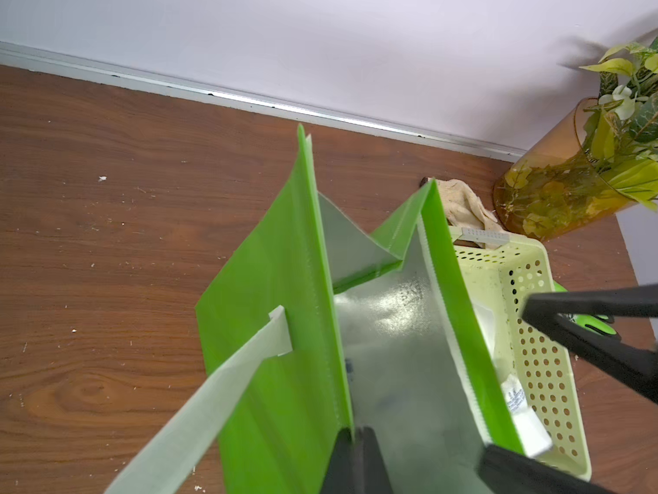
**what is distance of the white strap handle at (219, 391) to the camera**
Looks like 11.5 cm.

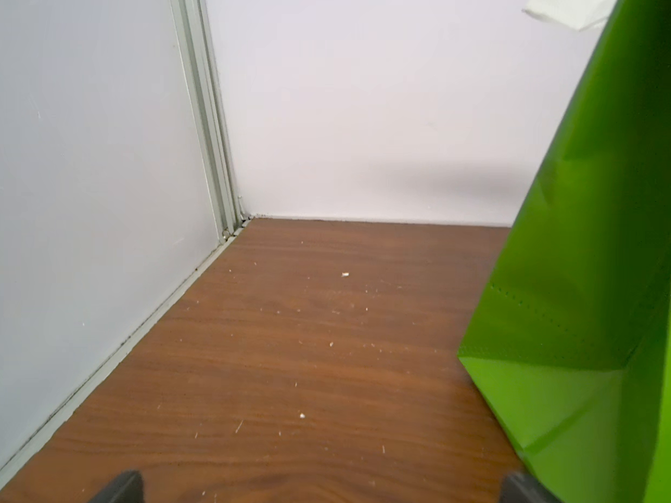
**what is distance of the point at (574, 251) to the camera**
Looks like 17.6 cm.

